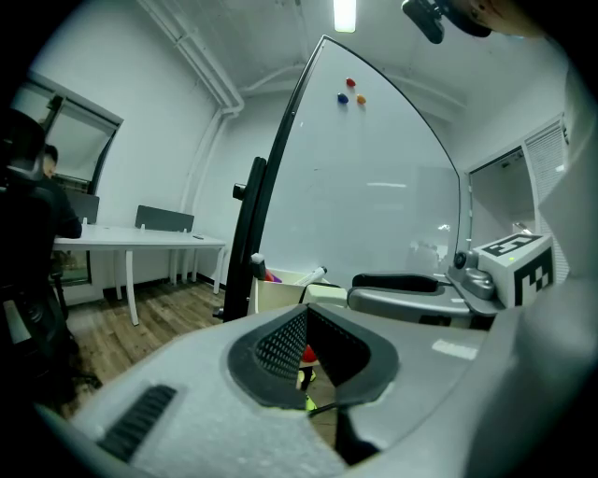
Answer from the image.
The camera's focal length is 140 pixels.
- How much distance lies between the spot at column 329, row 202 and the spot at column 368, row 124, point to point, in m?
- 0.247 m
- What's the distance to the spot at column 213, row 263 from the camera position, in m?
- 1.887 m
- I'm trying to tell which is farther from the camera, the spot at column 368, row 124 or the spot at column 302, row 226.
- the spot at column 368, row 124
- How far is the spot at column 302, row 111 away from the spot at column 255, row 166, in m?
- 0.154 m
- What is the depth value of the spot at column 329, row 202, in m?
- 0.251 m
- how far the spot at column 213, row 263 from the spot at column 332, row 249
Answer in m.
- 2.172 m
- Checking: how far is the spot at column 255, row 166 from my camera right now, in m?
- 0.192 m
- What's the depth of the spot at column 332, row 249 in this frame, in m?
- 0.259 m
